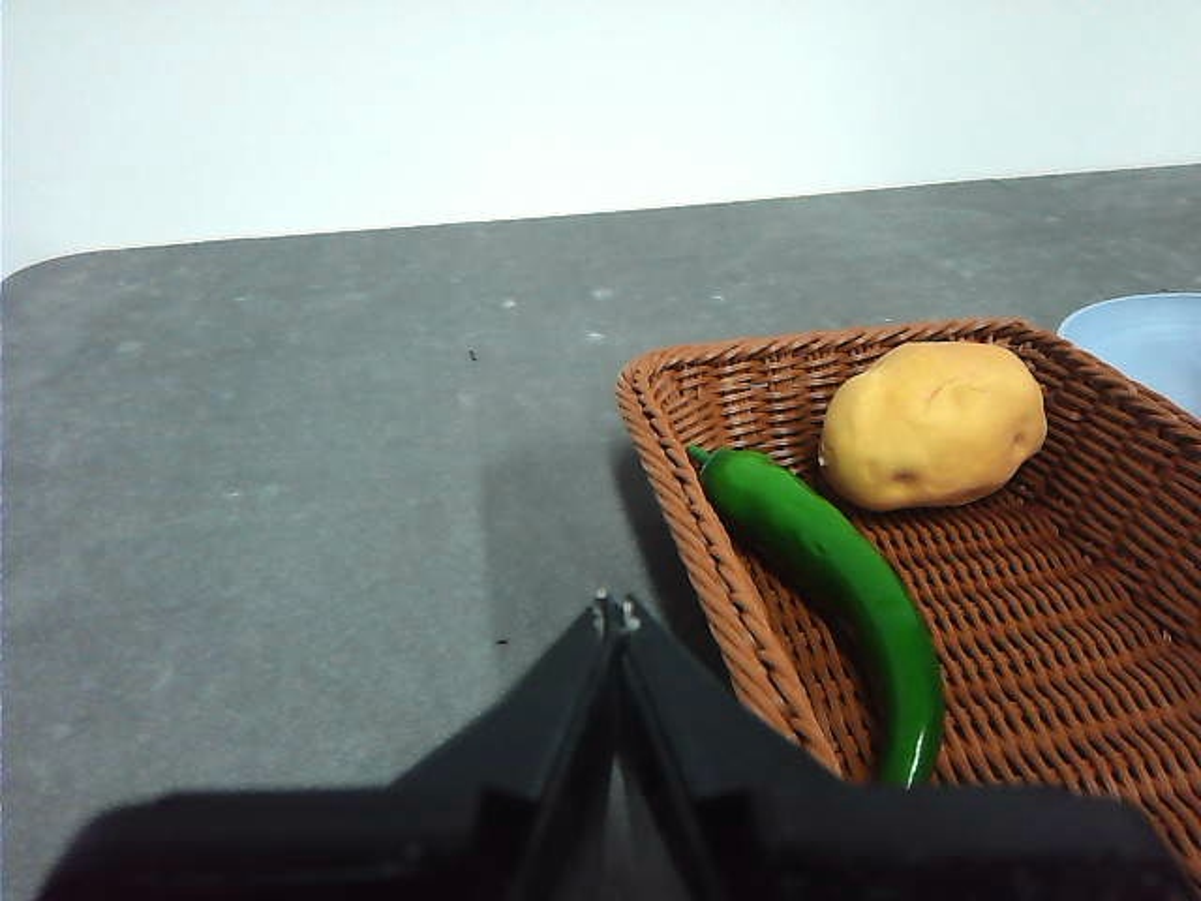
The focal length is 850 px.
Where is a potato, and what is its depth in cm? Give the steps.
Position in the image: (935, 427)
Endpoints: (822, 432), (1045, 415)
Apparent size = √((1045 - 822)² + (432 - 415)²) = 224 px
Real size ≈ 8.3 cm
Depth = focal length × real size / apparent size = 850 × 8.3 / 224 = 31.5 cm
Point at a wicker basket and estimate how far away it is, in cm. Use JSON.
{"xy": [1057, 586], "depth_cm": 30.4}
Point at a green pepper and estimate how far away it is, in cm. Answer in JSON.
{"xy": [770, 507], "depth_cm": 30.2}
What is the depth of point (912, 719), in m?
0.233
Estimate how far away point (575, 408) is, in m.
0.449
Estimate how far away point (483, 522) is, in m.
0.364
